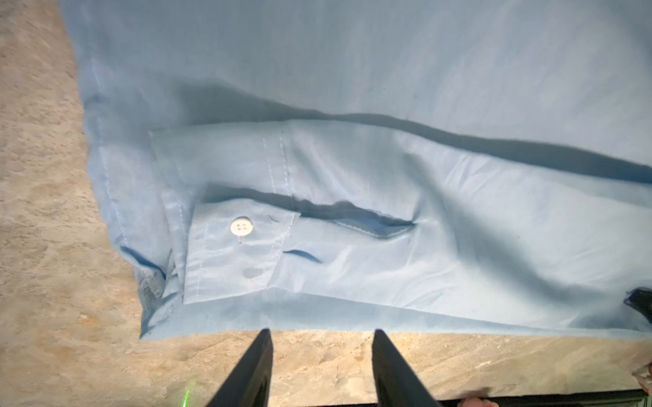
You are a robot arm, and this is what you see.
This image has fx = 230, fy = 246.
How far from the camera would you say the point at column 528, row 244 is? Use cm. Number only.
18.0

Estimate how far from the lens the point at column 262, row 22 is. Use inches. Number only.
4.0

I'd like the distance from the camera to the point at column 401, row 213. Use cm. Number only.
12.9

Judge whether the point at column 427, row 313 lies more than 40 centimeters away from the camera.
no

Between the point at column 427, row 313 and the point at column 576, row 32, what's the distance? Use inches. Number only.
7.8

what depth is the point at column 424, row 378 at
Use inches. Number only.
11.6

